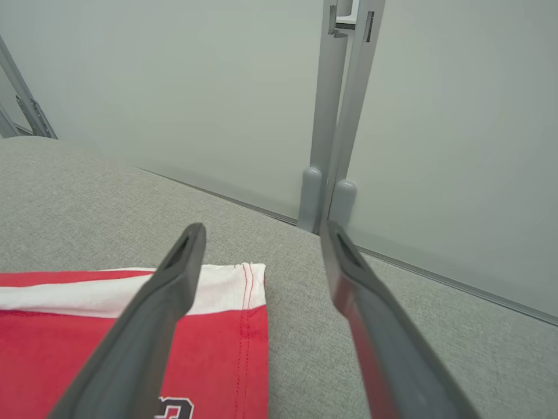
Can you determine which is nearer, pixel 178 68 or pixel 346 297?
pixel 346 297

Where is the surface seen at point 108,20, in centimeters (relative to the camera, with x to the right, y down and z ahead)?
(-33.8, -37.6, 52.6)

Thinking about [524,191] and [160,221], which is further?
[524,191]

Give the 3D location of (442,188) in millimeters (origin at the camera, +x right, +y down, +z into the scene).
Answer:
(254, -33, 469)

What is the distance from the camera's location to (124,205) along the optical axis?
0.320 m

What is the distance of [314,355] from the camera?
0.672 ft

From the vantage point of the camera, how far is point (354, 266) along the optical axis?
89 mm

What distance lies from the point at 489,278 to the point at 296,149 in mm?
410

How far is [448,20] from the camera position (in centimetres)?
34.3

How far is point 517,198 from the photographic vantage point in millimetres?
433

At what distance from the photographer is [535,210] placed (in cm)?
43.4

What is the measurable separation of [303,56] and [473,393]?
0.441m

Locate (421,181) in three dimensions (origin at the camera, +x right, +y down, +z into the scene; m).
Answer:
(0.225, -0.045, 0.475)

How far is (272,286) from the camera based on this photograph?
0.248 m

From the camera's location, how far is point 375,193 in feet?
1.707

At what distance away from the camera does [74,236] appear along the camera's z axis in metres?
0.272

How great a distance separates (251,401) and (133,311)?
0.146 meters

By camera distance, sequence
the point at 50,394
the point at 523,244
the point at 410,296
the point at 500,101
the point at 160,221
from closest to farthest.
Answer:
the point at 50,394
the point at 410,296
the point at 160,221
the point at 500,101
the point at 523,244

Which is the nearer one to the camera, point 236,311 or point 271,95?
point 236,311

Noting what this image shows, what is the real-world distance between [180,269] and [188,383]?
13.9 centimetres

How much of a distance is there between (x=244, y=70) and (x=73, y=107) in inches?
22.22

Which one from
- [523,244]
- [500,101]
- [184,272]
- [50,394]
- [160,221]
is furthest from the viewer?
[523,244]

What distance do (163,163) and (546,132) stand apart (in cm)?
72.2
